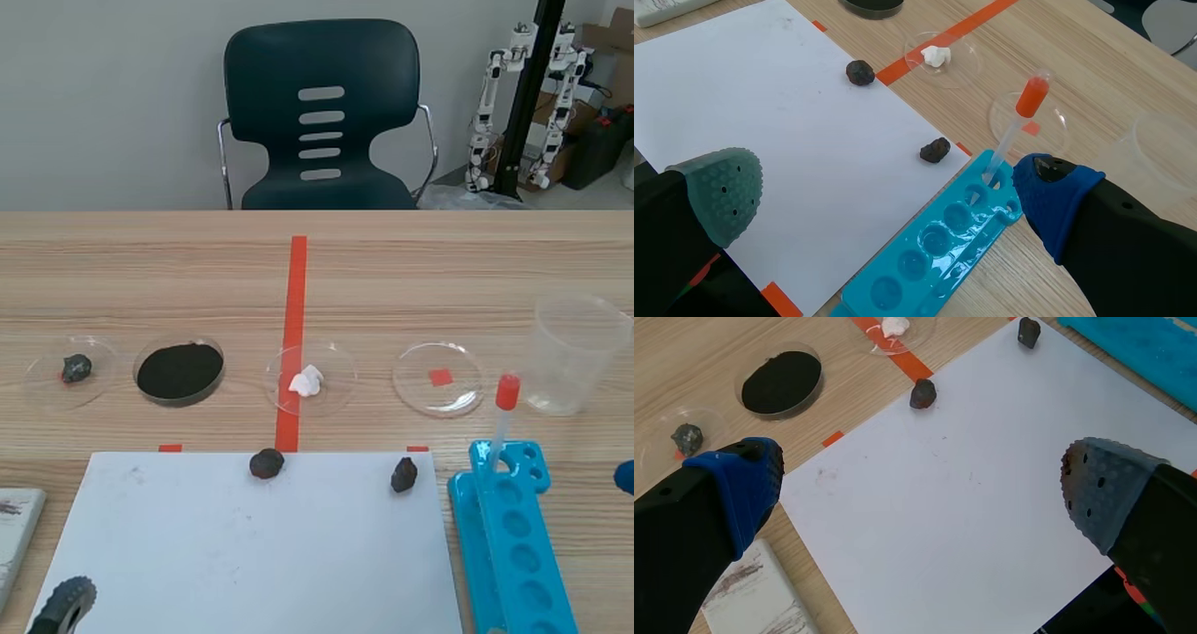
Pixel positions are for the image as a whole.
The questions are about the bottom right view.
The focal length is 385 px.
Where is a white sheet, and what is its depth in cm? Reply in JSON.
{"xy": [963, 499], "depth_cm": 29.6}
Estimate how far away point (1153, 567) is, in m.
0.08
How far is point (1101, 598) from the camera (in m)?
0.25
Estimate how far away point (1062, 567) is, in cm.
26.2
